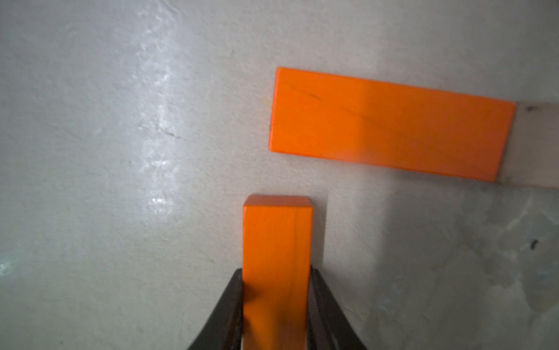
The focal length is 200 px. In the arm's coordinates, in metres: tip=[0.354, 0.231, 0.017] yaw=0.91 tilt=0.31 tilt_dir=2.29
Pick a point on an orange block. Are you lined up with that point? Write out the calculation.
Orange block: pixel (342, 118)
Going straight down, the gripper lands at: (277, 286)
Offset right in the picture ~ 0.025 m
Offset up in the picture ~ 0.072 m
Picture right, in the arm's axes = (cos(yaw), sin(yaw)) = (cos(0.91), sin(0.91)) = (0.614, 0.790)
Picture up, in the arm's axes = (-sin(yaw), cos(yaw)) = (-0.790, 0.614)
Move = offset right * picture right + offset up * picture up = 0.025 * (0.614, 0.790) + 0.072 * (-0.790, 0.614) = (-0.042, 0.064) m
New position = tip + move = (0.354, 0.231) + (-0.042, 0.064) = (0.312, 0.295) m
Length of the move = sqrt((-0.042)**2 + 0.064**2) = 0.077 m
Lined up (within 0.02 m)? 0.077 >= 0.02, so no
